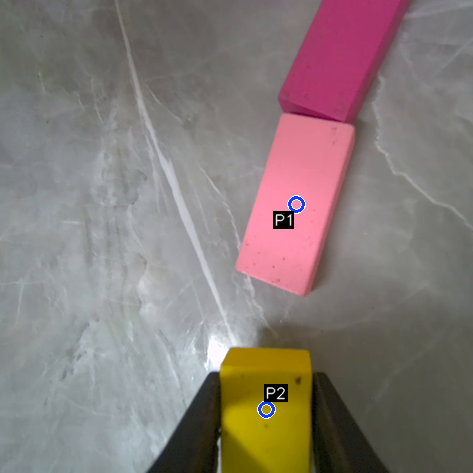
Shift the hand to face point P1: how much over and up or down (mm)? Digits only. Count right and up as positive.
[10, 54]
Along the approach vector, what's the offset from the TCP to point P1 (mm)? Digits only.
30
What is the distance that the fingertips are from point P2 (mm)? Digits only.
12
